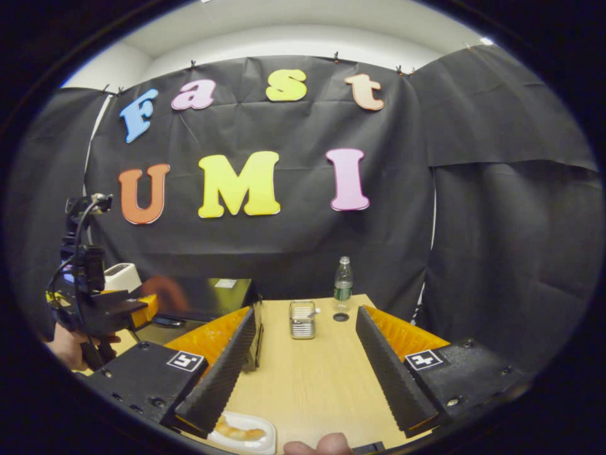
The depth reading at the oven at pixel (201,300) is 39.6 cm.
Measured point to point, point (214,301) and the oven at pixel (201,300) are 3.4 cm apart.
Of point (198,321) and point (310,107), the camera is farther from point (310,107).
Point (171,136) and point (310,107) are 66.2 cm apart.
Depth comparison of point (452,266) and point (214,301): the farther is point (452,266).
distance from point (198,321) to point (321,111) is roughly 97.8 cm
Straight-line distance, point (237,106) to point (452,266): 128.5 cm.
